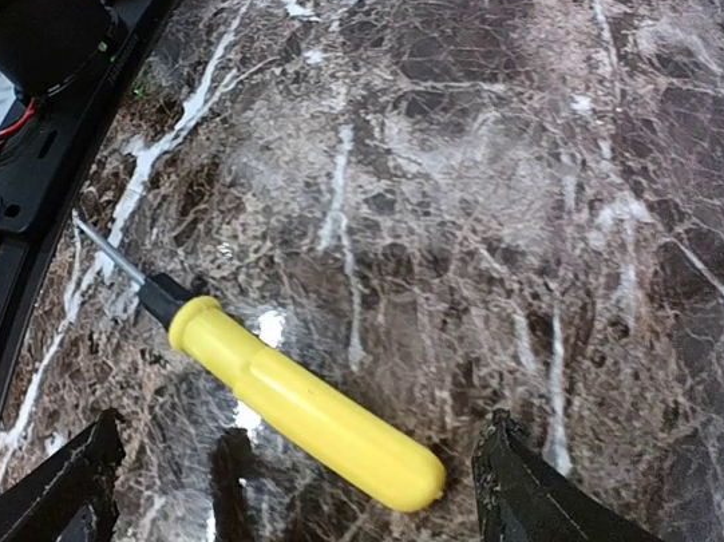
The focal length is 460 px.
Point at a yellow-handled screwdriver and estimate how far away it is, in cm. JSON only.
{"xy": [308, 411], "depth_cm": 10.3}
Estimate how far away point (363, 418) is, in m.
0.100
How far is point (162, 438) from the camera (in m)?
0.124
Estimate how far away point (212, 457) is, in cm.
11.8
